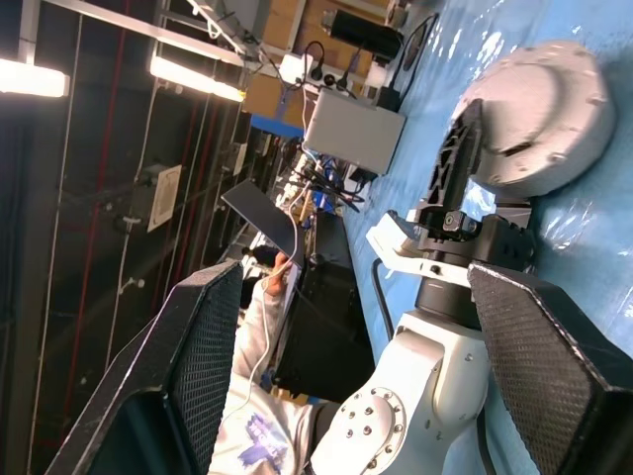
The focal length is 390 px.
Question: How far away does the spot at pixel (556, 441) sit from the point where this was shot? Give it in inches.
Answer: ~2.6 inches

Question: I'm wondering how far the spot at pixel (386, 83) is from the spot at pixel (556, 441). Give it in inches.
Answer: ~36.8 inches

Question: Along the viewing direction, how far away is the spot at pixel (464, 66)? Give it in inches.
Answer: ~17.5 inches

